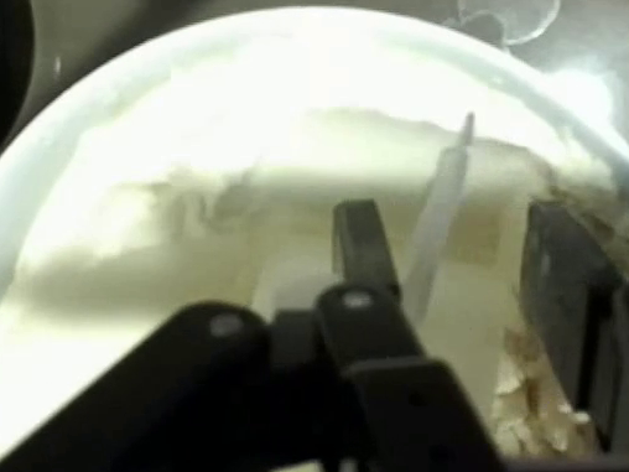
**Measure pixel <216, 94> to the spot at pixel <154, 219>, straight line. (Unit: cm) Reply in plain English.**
Between pixel <216, 94> and the spot at pixel <154, 219>, the distance is 3.0 centimeters.

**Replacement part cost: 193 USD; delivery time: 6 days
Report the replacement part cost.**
The replacement part cost is 193 USD.

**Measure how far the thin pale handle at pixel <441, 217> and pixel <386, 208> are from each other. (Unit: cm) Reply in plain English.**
The vector from the thin pale handle at pixel <441, 217> to pixel <386, 208> has a length of 1.2 centimeters.

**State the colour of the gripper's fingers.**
The gripper's fingers are black.

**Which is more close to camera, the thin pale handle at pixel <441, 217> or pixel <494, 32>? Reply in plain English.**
Measured from the camera, the closer of the thin pale handle at pixel <441, 217> and pixel <494, 32> is the thin pale handle at pixel <441, 217>.

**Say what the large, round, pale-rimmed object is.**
It looks like a large bowl or similar round container.

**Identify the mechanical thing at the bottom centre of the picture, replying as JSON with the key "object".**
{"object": "robot gripper"}

